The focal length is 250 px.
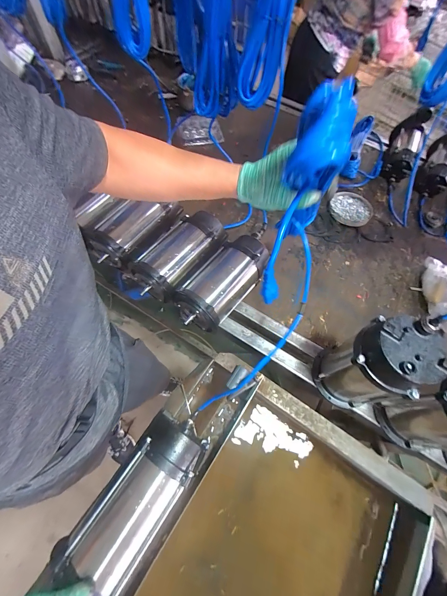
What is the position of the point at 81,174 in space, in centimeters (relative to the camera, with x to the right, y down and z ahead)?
(-18.0, -15.7, 31.3)

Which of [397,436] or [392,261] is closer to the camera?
[397,436]

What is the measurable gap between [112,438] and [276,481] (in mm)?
791

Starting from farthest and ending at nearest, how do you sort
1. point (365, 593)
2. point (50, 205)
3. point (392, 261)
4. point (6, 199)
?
point (392, 261)
point (365, 593)
point (50, 205)
point (6, 199)

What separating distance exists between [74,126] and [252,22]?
0.395 metres

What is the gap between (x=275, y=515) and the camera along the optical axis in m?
0.627

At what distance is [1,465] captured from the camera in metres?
0.270

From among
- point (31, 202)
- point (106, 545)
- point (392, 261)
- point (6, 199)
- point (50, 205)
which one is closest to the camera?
point (6, 199)

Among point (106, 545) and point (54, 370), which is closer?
point (54, 370)

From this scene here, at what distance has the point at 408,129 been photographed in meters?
0.923

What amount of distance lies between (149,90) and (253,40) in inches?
32.67

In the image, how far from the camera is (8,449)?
27.1 cm

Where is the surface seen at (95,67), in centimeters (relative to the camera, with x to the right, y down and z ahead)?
(-57.8, -104.3, 111.4)

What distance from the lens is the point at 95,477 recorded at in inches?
45.97

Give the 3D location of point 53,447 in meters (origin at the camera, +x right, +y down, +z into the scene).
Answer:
(-0.231, 0.202, 0.333)

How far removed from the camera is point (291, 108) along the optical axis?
1.096 meters

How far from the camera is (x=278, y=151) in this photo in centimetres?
33.9

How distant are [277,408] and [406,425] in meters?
0.263

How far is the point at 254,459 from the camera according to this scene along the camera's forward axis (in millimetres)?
694

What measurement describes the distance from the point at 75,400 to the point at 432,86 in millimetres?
1001

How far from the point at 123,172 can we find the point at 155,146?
0.062 metres

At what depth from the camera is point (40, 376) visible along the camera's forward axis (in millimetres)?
271
